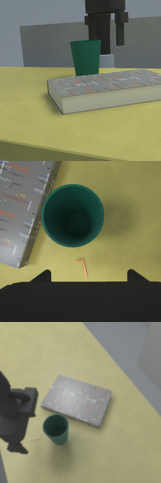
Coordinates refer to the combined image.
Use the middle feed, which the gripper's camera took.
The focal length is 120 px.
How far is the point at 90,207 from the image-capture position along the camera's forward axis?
0.182 metres

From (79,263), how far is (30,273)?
4.12 inches

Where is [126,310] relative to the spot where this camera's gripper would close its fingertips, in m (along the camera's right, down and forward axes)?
(0.005, -0.024, -0.120)

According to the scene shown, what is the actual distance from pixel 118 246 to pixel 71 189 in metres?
0.148

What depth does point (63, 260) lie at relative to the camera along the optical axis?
0.817 ft

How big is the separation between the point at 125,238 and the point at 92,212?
98 millimetres

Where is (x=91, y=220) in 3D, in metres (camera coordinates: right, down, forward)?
(0.021, -0.040, 0.225)

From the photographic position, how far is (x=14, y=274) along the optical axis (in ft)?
0.843

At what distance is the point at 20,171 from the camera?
222 millimetres

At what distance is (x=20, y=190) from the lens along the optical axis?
0.222 meters

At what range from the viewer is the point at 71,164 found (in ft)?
0.805

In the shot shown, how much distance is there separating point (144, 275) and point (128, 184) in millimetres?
189

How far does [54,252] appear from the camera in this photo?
0.821ft

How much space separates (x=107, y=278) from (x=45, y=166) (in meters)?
0.244

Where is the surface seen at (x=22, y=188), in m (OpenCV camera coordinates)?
(-0.105, -0.096, 0.222)

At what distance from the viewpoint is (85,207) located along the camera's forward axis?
0.645 ft

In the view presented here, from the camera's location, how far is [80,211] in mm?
228

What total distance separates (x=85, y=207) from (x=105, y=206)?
2.48 inches

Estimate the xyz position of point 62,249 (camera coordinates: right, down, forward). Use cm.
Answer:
(-3.6, 1.6, 24.9)
